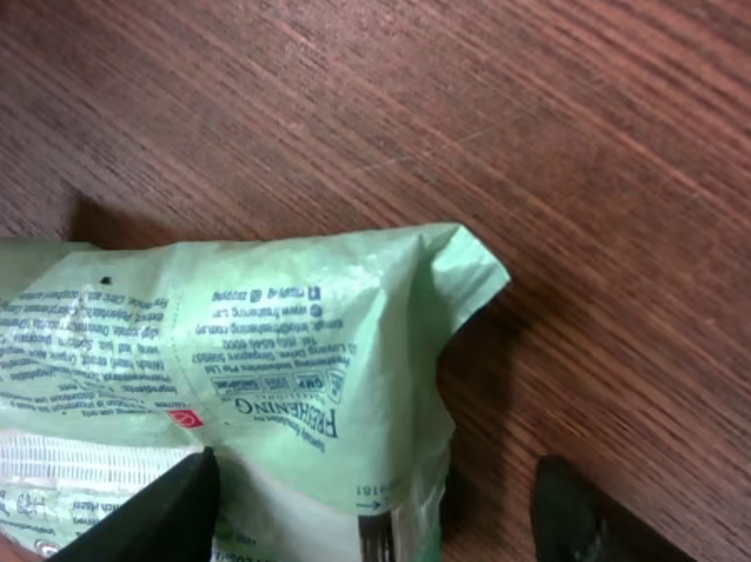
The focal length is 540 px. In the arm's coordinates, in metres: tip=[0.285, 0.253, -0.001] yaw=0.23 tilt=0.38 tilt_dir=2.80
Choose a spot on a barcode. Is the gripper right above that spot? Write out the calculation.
Barcode: at (374, 524)
Where the gripper would land: (374, 480)
Error right in the image ~ 0.005 m
Error up in the image ~ 0.005 m, after correcting for the viewing angle (in raw pixels, the point is below the landing spot)
Image right, in the arm's axes = (cos(yaw), sin(yaw)) = (cos(0.23), sin(0.23)) = (0.974, 0.228)
Image up, in the arm's axes = (-sin(yaw), cos(yaw)) = (-0.228, 0.974)
Move = error right * image right + error up * image up = 0.005 * (0.974, 0.228) + 0.005 * (-0.228, 0.974) = (0.004, 0.006) m
New position = tip + move = (0.285, 0.253) + (0.004, 0.006) = (0.289, 0.259) m
Length of the move = sqrt(0.004**2 + 0.006**2) = 0.007 m
Lined up (within 0.02 m)? 0.007 < 0.02, so yes
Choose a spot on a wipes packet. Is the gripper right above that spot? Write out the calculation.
Wipes packet: at (115, 359)
Where the gripper would land: (374, 480)
Error right in the image ~ -0.034 m
Error up in the image ~ 0.025 m
Image right, in the arm's axes = (cos(yaw), sin(yaw)) = (cos(0.23), sin(0.23)) = (0.974, 0.228)
Image up, in the arm's axes = (-sin(yaw), cos(yaw)) = (-0.228, 0.974)
Move = error right * image right + error up * image up = -0.034 * (0.974, 0.228) + 0.025 * (-0.228, 0.974) = (-0.039, 0.017) m
New position = tip + move = (0.285, 0.253) + (-0.039, 0.017) = (0.246, 0.270) m
Length of the move = sqrt((-0.039)**2 + 0.017**2) = 0.043 m
Lined up (within 0.02 m)? 0.043 >= 0.02, so no
